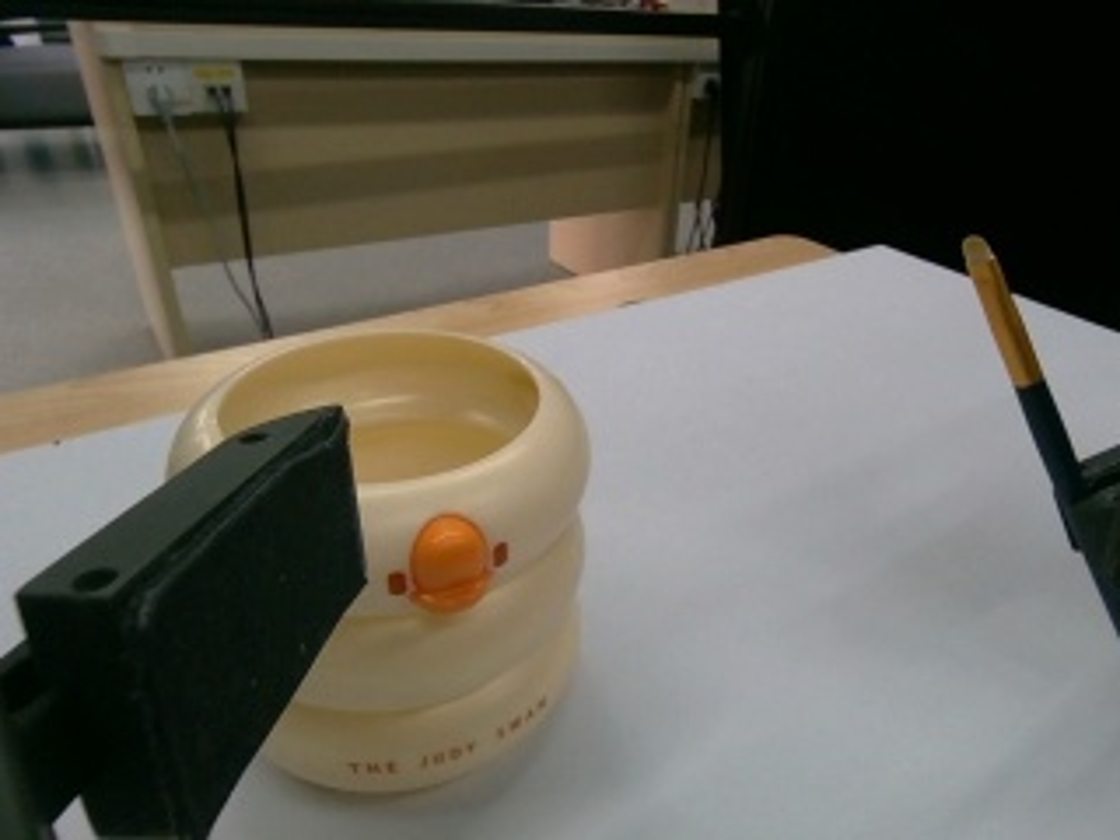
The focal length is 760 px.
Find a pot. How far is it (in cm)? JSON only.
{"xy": [442, 509], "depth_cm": 16.2}
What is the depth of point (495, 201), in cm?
169.8
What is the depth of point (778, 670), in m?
0.253
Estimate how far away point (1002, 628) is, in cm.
27.7
